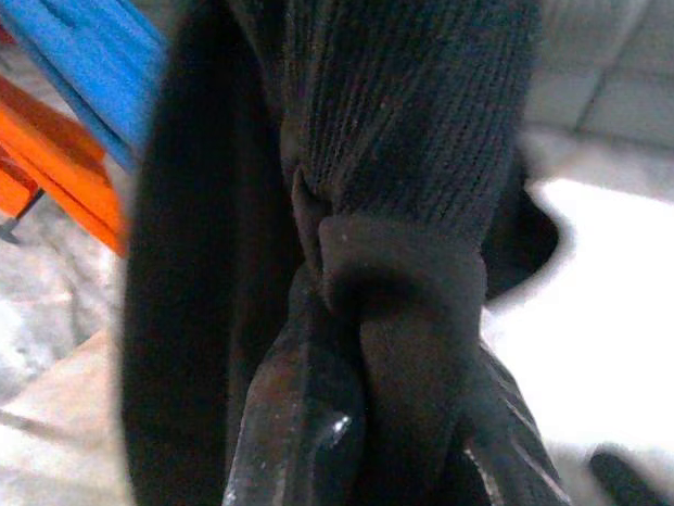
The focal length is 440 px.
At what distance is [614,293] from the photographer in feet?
2.58

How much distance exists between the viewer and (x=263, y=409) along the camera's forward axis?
5.7 cm

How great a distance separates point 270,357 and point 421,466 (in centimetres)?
2.6

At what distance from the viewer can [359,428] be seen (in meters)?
0.06

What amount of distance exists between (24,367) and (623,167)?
1.27 meters

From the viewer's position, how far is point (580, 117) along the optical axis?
2.948 feet

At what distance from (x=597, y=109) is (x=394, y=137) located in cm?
98.4

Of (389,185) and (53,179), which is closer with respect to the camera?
(389,185)

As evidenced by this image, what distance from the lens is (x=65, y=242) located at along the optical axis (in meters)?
0.99

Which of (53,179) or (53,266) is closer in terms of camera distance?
(53,179)

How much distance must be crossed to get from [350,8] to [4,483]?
0.99 meters

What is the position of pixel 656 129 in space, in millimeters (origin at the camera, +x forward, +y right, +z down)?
(861, 626, -242)

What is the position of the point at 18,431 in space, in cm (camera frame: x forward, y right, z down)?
(79.0, -57.3, 32.2)

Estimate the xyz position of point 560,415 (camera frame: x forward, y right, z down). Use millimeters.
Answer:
(693, 352, 256)

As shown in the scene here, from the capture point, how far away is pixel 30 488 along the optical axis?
2.422 feet

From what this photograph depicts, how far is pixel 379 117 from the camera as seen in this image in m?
0.06

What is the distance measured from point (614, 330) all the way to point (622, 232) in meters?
0.21

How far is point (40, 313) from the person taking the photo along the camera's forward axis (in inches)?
35.75

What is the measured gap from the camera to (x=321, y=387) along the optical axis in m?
0.06

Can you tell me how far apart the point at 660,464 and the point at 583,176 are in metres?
0.54

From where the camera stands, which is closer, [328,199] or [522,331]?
[328,199]

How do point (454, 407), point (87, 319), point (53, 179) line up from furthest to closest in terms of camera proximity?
point (87, 319) > point (53, 179) > point (454, 407)

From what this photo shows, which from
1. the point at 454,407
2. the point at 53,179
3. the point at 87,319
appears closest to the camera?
the point at 454,407
